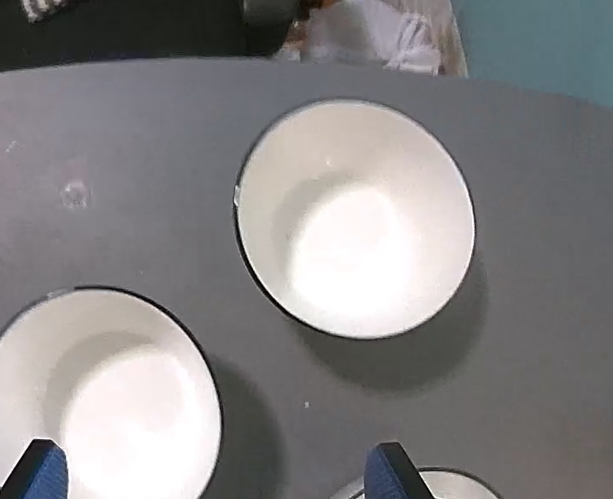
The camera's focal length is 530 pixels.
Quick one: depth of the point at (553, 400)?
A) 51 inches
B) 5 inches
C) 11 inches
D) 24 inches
C)
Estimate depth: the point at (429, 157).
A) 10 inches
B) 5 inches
A)
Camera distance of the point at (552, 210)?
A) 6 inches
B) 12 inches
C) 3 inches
B)
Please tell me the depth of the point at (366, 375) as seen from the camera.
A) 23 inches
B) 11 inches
B)
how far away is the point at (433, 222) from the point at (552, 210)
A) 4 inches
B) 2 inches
A)
